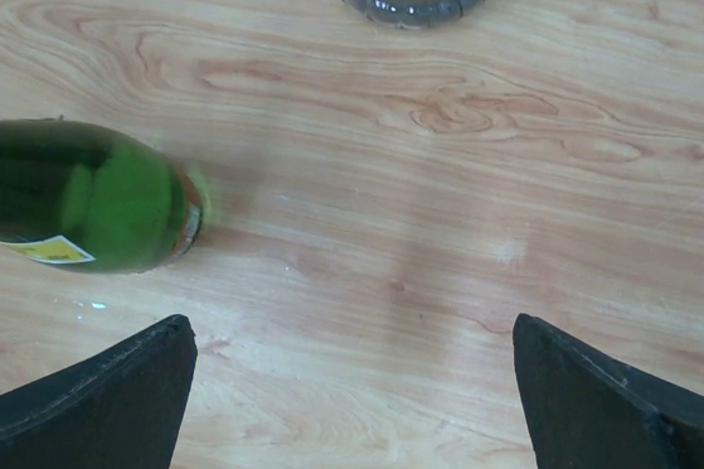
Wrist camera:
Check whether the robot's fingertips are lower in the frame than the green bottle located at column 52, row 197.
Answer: Yes.
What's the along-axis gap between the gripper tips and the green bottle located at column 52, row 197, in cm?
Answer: Estimated 5.9 cm.
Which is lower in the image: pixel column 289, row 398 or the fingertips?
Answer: Pixel column 289, row 398 is lower in the image.
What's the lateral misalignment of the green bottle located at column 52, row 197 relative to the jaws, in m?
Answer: Just about 0.103 m left.
